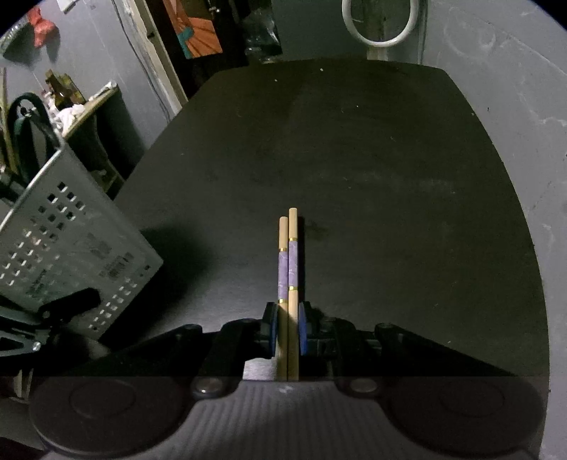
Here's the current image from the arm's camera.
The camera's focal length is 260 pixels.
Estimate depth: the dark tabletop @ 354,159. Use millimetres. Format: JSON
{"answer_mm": 251}
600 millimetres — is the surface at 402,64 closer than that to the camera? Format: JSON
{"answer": true}
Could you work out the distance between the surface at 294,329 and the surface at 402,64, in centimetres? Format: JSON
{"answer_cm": 50.2}
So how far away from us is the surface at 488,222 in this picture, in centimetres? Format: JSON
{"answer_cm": 18.6}
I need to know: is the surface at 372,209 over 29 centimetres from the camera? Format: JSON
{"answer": false}
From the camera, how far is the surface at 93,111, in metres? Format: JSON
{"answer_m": 0.696}
